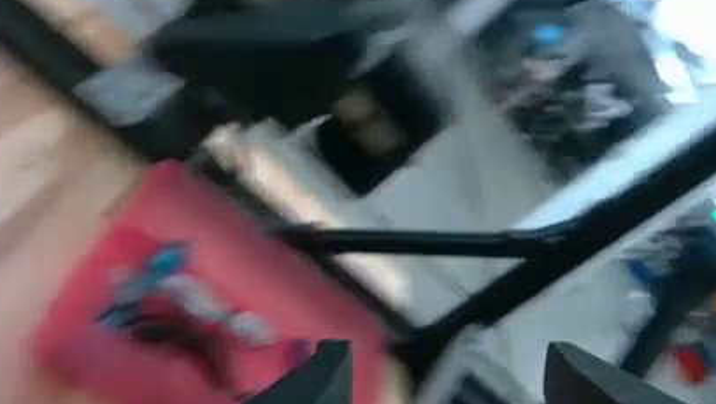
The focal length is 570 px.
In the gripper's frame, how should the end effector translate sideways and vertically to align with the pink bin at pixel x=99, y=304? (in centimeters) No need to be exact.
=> 24 cm to the left, then 11 cm down.
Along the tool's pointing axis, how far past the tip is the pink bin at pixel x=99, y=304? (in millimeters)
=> Roughly 288 mm.
